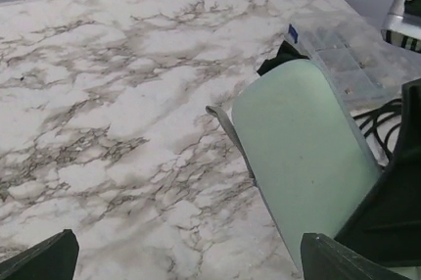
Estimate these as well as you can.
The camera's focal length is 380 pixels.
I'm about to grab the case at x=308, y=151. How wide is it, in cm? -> 7.7 centimetres
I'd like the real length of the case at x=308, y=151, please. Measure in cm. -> 11.5 centimetres
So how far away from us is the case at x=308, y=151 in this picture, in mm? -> 250 millimetres
